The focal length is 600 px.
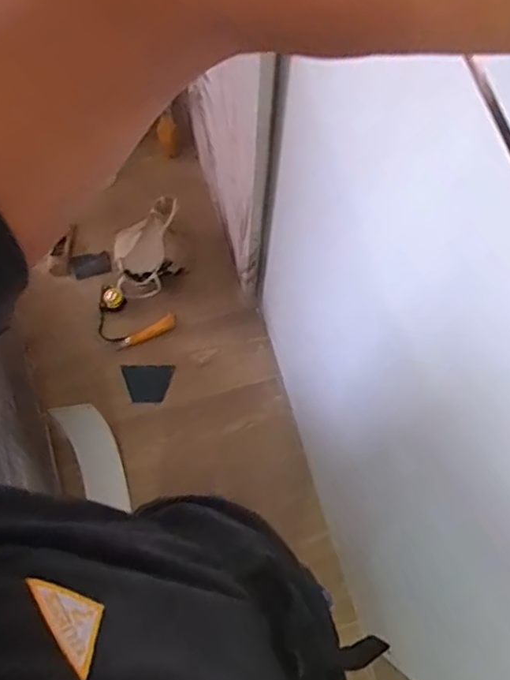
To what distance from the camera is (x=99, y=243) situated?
5.545 feet

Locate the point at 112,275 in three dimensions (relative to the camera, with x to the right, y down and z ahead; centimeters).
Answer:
(-40.0, -18.0, 167.6)

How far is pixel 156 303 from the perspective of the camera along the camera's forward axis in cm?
163.6

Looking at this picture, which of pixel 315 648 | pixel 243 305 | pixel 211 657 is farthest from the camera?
pixel 243 305

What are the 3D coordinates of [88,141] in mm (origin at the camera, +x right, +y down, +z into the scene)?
(-54, -64, 195)

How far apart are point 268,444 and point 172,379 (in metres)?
0.308

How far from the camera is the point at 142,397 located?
1.582 m

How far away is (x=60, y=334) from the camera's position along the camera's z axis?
1596 millimetres

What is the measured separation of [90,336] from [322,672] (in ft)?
4.136

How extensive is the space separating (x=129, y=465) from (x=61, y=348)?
361mm

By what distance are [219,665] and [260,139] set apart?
86.6 centimetres

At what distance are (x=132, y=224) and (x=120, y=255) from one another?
117mm

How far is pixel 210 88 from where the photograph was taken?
135.3 cm

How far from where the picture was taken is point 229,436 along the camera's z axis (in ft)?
5.071

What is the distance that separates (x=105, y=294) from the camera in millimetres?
1631

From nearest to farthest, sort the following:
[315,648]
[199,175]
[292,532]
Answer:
[315,648]
[292,532]
[199,175]

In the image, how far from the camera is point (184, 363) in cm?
161.4

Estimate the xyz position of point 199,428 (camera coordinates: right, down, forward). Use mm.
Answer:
(-146, 231, 1558)

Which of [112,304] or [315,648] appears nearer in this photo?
[315,648]

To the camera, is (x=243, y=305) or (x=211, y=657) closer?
(x=211, y=657)

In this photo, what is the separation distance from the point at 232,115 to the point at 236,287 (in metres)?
0.472

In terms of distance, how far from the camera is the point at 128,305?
1631 millimetres
